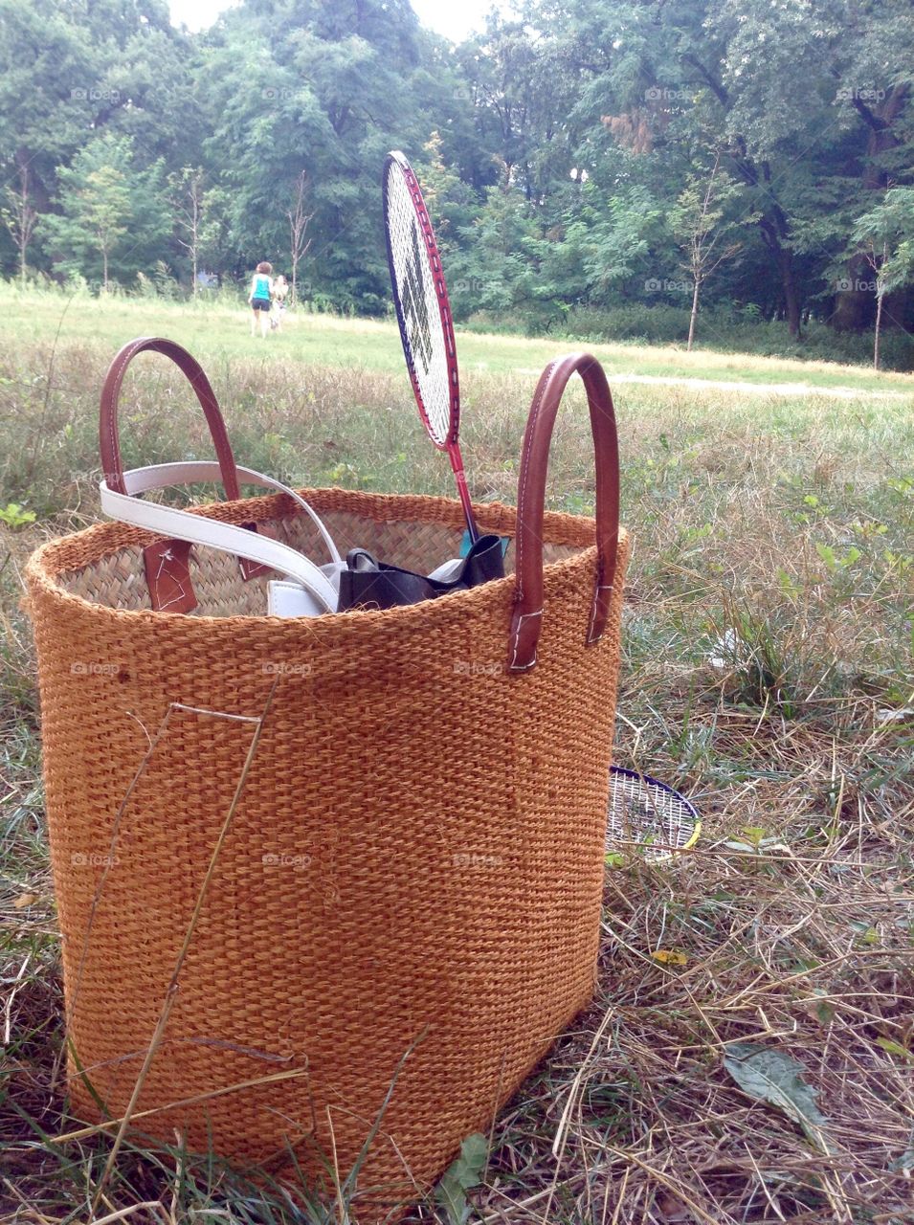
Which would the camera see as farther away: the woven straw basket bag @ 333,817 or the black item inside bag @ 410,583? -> black item inside bag
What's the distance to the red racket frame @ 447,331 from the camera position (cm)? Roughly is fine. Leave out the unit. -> 77
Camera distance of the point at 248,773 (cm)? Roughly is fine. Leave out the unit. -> 62
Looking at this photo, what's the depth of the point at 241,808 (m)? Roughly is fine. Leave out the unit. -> 0.62
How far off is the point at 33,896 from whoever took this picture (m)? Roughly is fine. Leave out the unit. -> 0.89
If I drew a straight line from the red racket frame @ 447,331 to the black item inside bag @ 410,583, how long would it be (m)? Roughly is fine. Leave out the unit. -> 0.17
